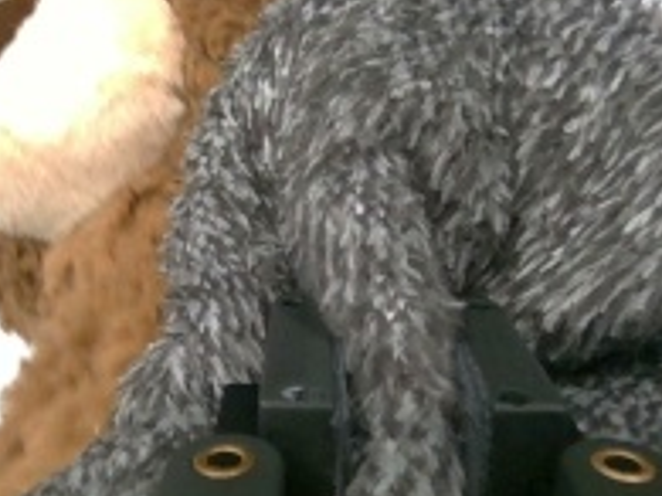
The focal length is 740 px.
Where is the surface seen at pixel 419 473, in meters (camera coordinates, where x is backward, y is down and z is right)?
(-0.077, 0.024, 0.009)

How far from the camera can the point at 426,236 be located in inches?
3.63

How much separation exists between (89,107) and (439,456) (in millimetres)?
125

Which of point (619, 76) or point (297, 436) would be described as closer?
point (297, 436)

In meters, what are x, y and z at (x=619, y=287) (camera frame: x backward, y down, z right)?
(-0.092, 0.005, 0.036)

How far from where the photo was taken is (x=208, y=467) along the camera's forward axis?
0.07 m

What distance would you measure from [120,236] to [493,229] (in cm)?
10.0

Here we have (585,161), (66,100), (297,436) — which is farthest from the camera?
(66,100)

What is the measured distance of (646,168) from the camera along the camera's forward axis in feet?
0.31

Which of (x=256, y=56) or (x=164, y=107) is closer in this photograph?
(x=256, y=56)

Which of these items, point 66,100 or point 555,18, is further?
point 66,100

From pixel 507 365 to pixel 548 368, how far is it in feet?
0.07

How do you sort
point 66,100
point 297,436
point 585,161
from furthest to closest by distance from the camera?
point 66,100, point 585,161, point 297,436

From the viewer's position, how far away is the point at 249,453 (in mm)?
70

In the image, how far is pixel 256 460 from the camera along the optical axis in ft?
0.23

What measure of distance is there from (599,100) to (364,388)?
0.05 meters

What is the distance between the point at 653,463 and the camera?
0.07m

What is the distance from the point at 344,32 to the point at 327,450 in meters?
0.06

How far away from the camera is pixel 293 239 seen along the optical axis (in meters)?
0.10

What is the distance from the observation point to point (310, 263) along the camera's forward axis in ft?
0.30

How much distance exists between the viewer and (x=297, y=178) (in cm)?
9.7

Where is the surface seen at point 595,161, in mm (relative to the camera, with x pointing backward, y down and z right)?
(-98, -11, 34)

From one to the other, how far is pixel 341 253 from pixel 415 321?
0.041ft
